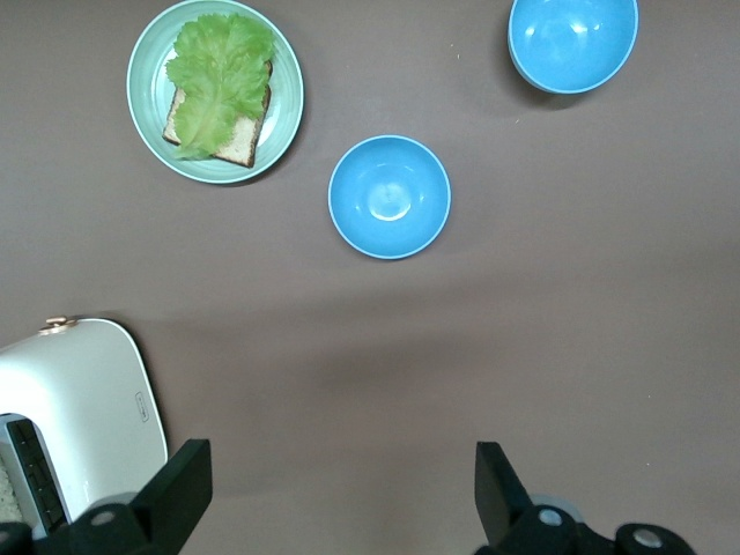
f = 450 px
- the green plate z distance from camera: 20 inches
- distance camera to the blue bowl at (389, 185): 21 inches
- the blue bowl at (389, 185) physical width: 5 inches
